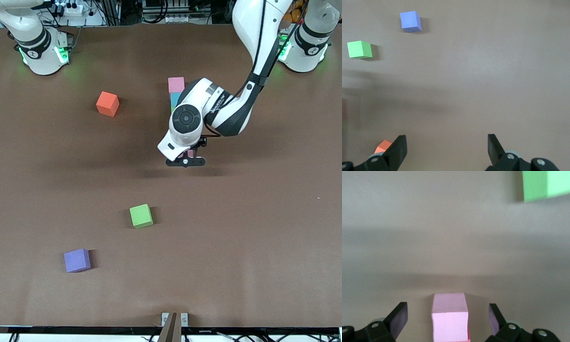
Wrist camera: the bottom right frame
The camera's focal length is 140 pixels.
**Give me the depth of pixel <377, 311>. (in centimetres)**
Around 28.6 cm.

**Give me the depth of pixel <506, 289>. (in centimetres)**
Around 28.7 cm.

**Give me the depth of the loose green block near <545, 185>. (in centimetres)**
Around 19.1 cm.

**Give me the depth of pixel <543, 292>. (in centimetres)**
Around 29.4 cm.

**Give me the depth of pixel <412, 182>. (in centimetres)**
Around 22.7 cm.

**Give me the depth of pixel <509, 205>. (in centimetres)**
Around 24.3 cm.

